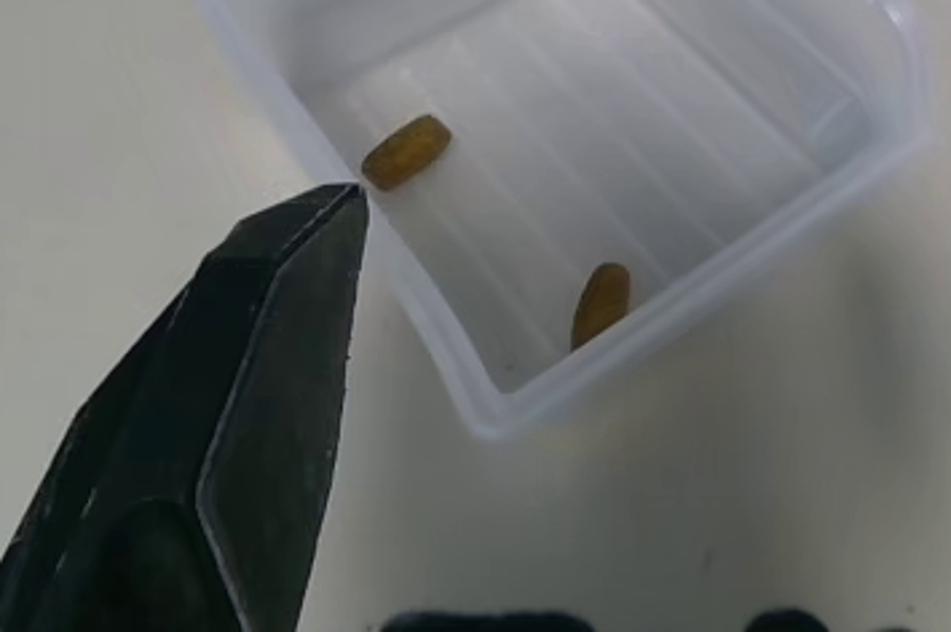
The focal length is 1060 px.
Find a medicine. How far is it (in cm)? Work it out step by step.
Position in the image: (606, 301)
Opposite edges: (593, 338), (618, 262)
Apparent span = sqrt((618 - 593)^2 + (338 - 262)^2) = 80 px
True span ≈ 1.4 cm
Distance = focal length * true span / apparent span = 1060 * 1.4 / 80 = 18.6 cm
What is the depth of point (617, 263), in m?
0.181
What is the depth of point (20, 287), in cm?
18.4
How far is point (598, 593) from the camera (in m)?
0.151
